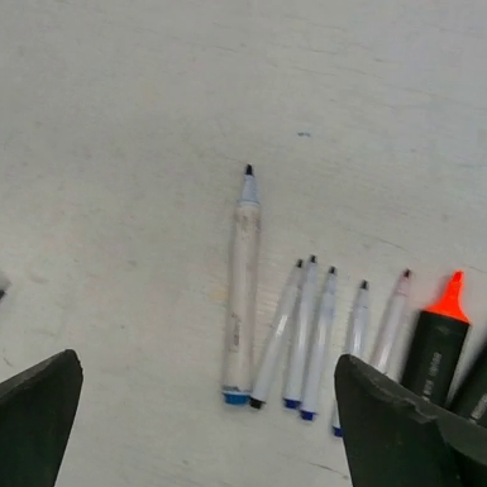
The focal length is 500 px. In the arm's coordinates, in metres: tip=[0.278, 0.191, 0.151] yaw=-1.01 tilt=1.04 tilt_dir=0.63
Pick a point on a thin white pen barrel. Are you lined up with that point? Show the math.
Thin white pen barrel: pixel (295, 376)
Going straight down, the gripper lands at: (243, 375)
Offset right in the image ≈ 0.029 m
Offset up in the image ≈ -0.001 m
Image right, in the arm's axes = (cos(yaw), sin(yaw)) = (cos(-1.01), sin(-1.01)) = (0.532, -0.847)
Image up, in the arm's axes = (-sin(yaw), cos(yaw)) = (0.847, 0.532)
Move = offset right · image right + offset up · image up = 0.029 · (0.532, -0.847) + (-0.001) · (0.847, 0.532) = (0.015, -0.025) m
New position = tip + move = (0.278, 0.191) + (0.015, -0.025) = (0.293, 0.166) m
Length of the move = √(0.015² + (-0.025)²) = 0.029 m
Lined up (within 0.02 m)? 0.029 ≥ 0.02, so no
